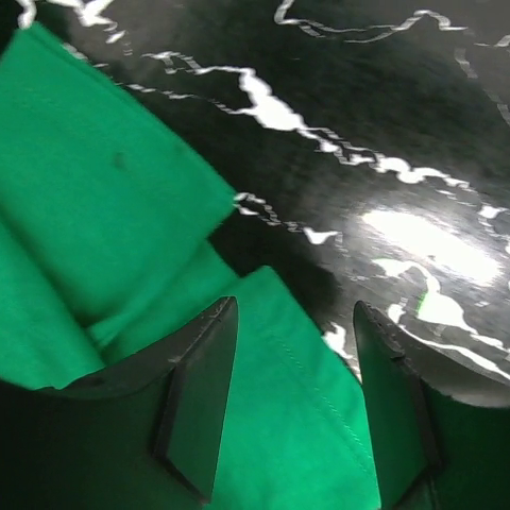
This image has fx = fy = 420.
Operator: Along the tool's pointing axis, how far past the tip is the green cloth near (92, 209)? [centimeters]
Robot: 3.1 cm
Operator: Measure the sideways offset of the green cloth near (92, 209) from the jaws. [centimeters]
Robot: Left: 7.6 cm
